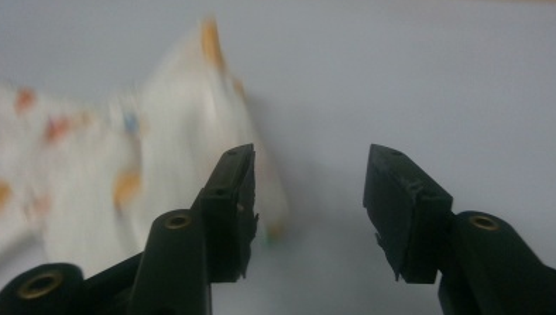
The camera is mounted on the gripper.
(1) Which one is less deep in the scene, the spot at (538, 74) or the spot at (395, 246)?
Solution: The spot at (395, 246)
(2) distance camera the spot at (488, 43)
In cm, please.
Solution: Approx. 21 cm
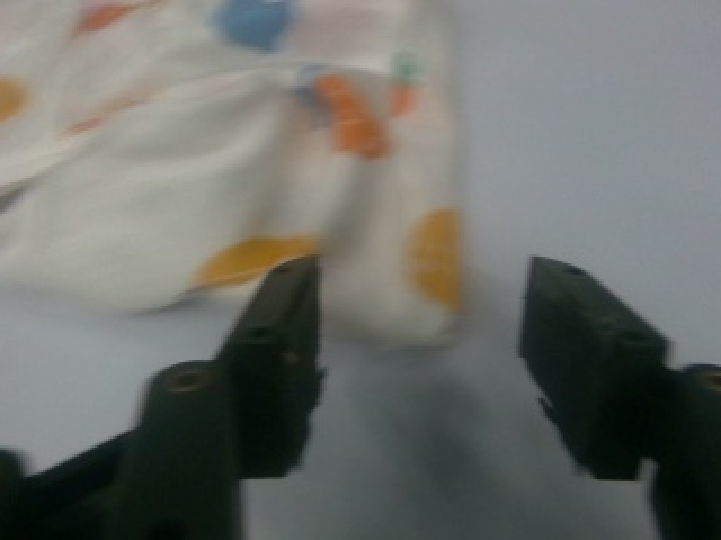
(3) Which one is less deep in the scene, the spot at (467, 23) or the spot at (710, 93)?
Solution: The spot at (710, 93)
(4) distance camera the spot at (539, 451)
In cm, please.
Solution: Approx. 11 cm
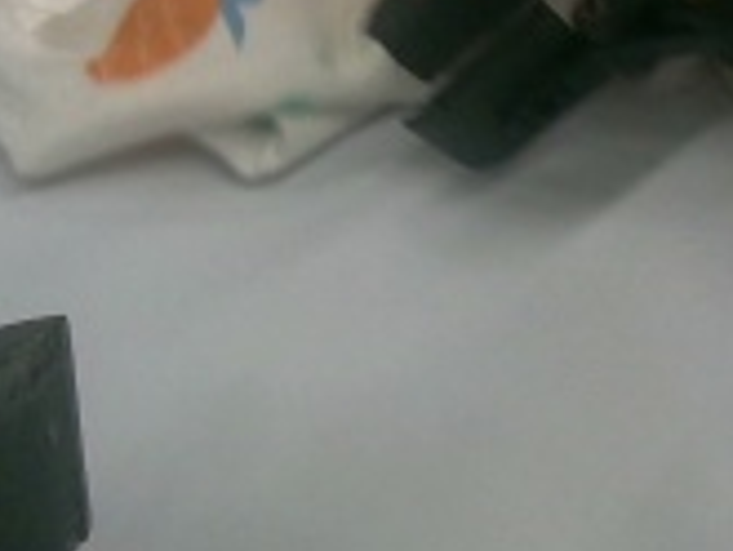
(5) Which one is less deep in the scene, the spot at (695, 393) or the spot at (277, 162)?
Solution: The spot at (695, 393)
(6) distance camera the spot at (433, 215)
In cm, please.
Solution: Approx. 21 cm
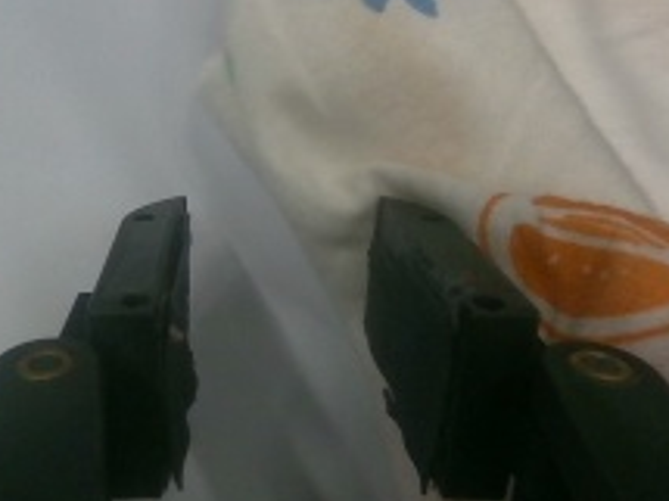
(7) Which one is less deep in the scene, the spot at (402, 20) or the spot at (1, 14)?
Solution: The spot at (402, 20)
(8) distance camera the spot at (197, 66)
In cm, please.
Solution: Approx. 13 cm
